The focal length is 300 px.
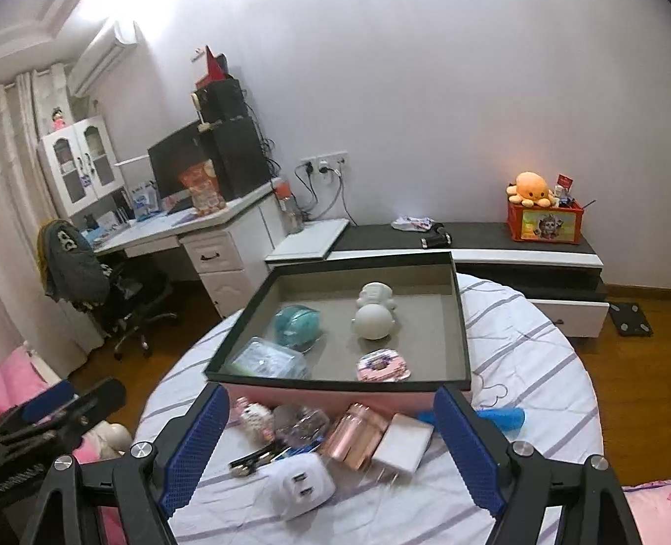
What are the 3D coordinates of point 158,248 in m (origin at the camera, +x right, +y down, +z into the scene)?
(-0.901, -0.148, 1.370)

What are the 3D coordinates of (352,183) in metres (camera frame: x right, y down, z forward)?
(0.084, -0.446, 1.483)

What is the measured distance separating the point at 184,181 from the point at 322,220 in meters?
0.752

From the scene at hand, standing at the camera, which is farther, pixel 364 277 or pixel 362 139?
pixel 362 139

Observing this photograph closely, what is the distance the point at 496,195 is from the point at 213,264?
52.93 inches

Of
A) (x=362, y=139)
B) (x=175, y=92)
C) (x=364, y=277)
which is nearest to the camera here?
(x=364, y=277)

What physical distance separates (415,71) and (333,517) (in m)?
1.459

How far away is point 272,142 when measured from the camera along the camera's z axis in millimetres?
1488

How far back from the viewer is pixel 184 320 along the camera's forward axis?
194.9 cm

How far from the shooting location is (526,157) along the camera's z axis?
111.4 cm

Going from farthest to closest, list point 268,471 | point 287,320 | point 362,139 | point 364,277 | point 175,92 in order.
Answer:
1. point 175,92
2. point 362,139
3. point 364,277
4. point 287,320
5. point 268,471

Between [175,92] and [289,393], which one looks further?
[175,92]

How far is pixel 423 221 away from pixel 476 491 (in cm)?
141.4

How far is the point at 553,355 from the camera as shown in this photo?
27.4 centimetres

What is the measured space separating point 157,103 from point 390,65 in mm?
1475

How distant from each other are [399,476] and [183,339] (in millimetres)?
1857

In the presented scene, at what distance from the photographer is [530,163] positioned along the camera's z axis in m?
1.117

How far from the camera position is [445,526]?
162 mm

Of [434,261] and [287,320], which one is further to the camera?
[434,261]

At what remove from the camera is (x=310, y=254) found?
1327 millimetres

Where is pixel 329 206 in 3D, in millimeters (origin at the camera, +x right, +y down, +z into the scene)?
(-33, -349, 1586)

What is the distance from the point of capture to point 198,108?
1.168m

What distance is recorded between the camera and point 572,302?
36.66 inches
